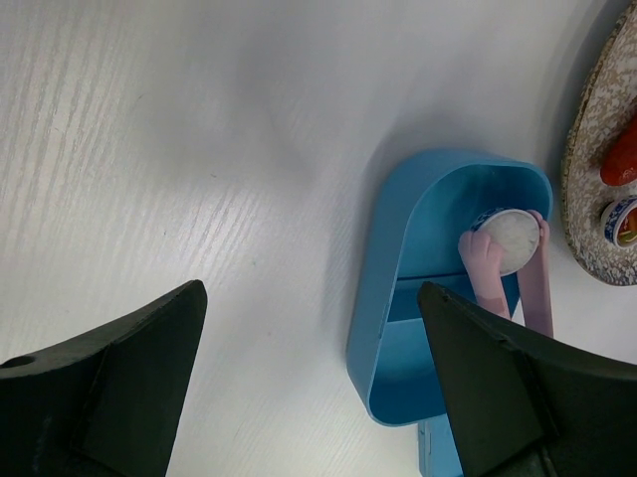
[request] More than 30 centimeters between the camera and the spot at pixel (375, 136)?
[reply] no
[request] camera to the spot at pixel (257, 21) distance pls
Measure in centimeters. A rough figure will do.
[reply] roughly 17 centimeters
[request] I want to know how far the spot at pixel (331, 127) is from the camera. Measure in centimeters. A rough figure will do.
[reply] roughly 21 centimeters
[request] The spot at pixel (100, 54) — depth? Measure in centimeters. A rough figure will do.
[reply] roughly 16 centimeters
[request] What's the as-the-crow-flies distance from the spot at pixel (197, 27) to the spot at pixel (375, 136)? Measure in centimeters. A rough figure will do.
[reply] roughly 10 centimeters
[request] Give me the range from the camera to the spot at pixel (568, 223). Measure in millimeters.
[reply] roughly 271 millimeters
